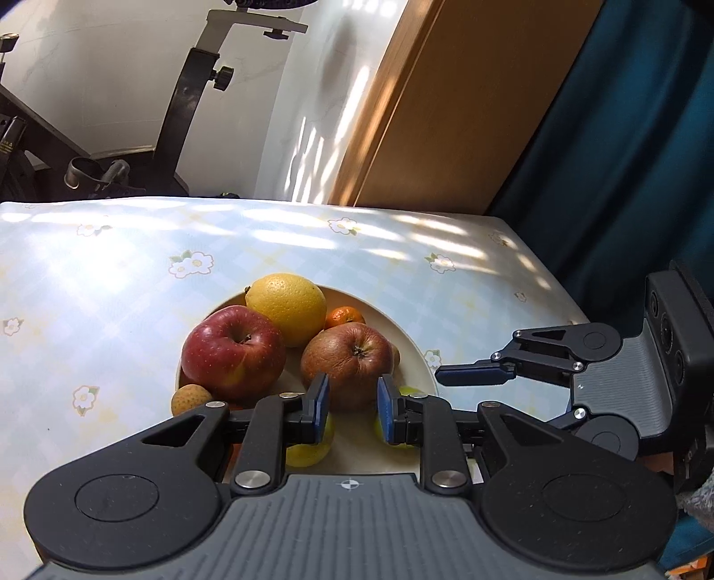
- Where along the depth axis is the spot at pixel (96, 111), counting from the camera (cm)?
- 60.2 cm
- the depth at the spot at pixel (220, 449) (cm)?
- 7.8 cm
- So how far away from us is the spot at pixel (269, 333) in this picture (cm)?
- 20.7 cm
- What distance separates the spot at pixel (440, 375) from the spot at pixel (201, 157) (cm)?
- 98.8 cm
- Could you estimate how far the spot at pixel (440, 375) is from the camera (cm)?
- 24.2 cm
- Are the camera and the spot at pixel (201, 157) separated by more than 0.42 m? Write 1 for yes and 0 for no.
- 1
